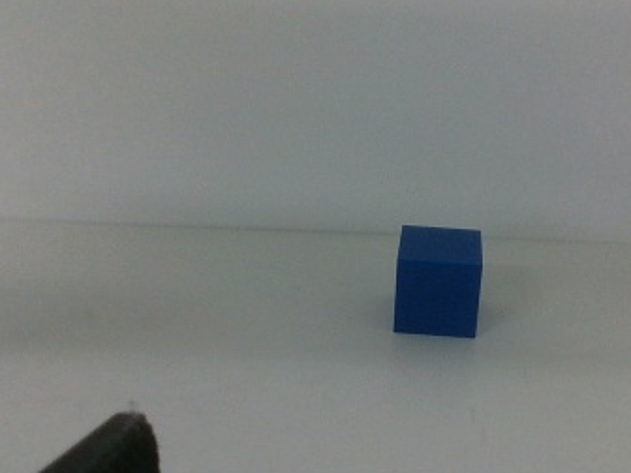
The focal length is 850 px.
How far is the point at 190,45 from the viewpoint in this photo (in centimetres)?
60.5

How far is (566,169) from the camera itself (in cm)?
62.3

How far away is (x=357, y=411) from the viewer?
0.442 metres

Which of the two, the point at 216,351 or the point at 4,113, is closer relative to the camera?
the point at 216,351

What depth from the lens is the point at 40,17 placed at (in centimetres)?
60.4

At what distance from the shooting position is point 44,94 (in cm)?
62.7

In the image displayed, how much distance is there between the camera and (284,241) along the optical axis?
64.1 cm

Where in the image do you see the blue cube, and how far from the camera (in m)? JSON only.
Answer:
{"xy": [436, 280], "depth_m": 0.494}

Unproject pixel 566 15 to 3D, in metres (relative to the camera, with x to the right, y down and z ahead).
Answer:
(0.172, -0.151, 0.579)

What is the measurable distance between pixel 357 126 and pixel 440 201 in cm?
8.6

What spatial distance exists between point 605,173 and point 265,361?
0.996 ft

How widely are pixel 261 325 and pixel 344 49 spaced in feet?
0.681

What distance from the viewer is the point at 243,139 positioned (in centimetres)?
63.1

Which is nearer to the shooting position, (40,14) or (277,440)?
(277,440)

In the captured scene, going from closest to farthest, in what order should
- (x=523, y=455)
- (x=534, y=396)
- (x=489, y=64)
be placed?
(x=523, y=455) < (x=534, y=396) < (x=489, y=64)

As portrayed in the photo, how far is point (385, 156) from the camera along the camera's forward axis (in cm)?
62.9

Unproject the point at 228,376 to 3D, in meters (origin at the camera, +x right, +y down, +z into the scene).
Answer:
(-0.048, 0.078, 0.473)

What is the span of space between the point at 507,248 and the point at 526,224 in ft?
0.086
